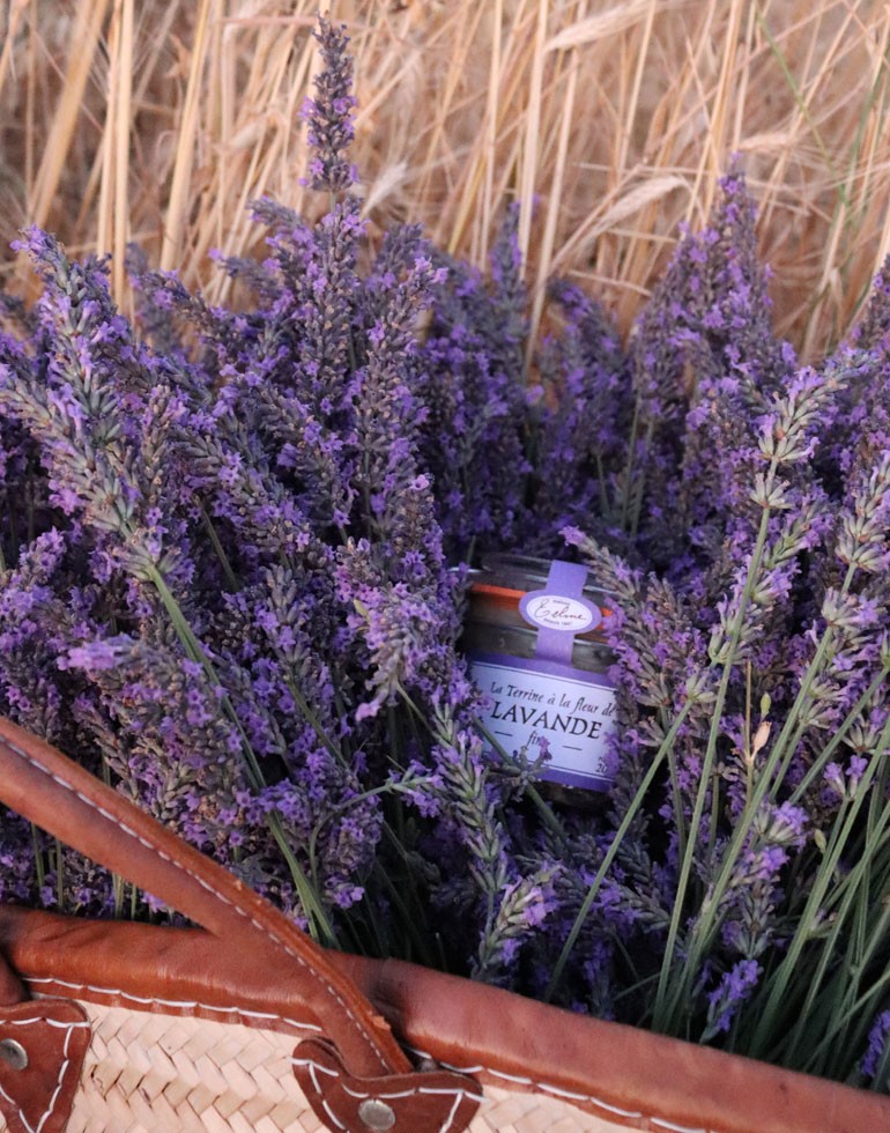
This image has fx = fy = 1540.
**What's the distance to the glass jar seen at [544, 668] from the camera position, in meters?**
approx. 0.636 meters

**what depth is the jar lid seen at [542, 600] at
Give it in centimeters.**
approx. 63.7 centimeters

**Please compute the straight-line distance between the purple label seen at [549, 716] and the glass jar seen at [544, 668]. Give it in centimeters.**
approx. 2.0 centimeters

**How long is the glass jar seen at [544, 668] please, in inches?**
approx. 4.3 inches

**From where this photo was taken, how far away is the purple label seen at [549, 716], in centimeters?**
approx. 63.4 centimeters

